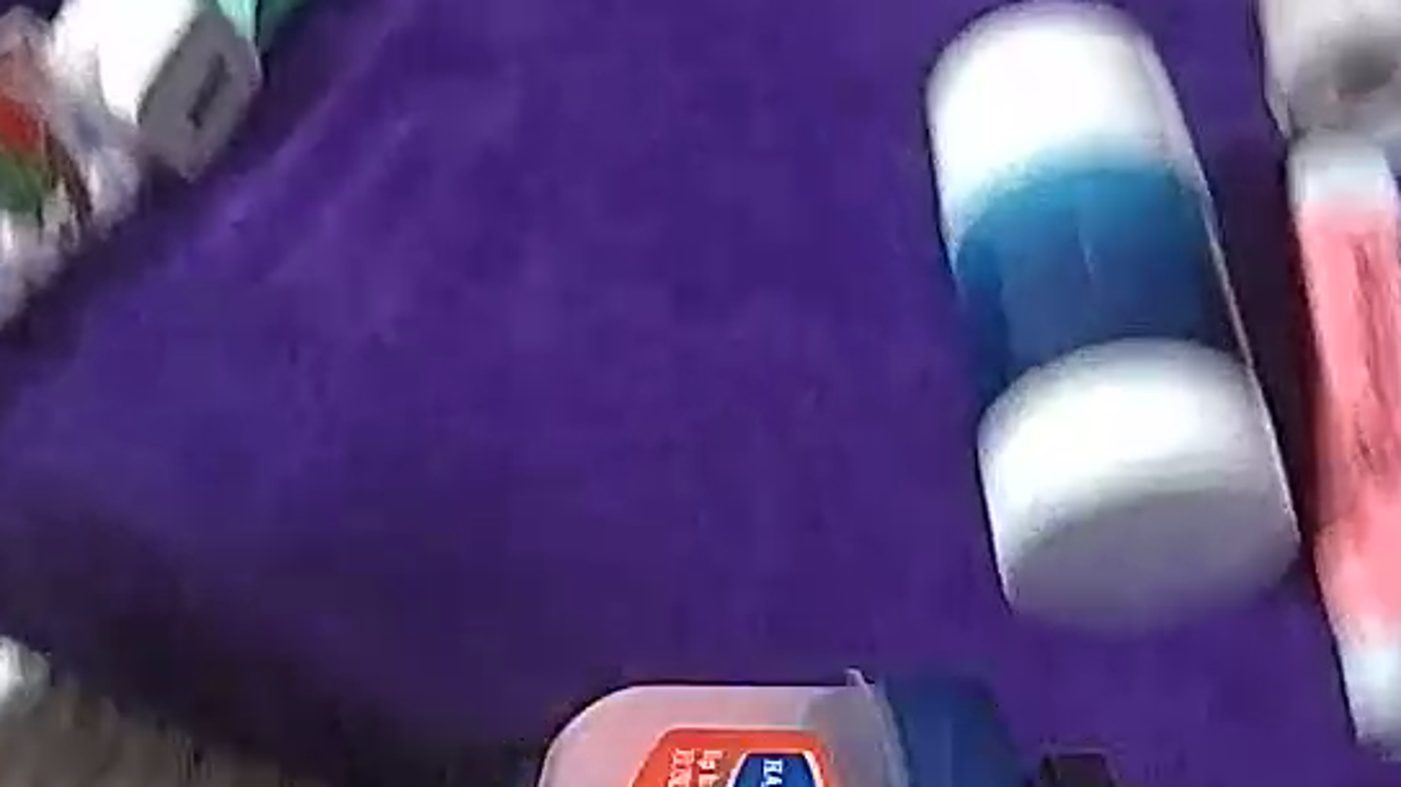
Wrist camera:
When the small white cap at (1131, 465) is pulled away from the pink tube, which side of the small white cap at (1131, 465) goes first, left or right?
Left.
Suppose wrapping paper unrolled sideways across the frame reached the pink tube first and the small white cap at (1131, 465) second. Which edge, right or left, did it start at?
Right.
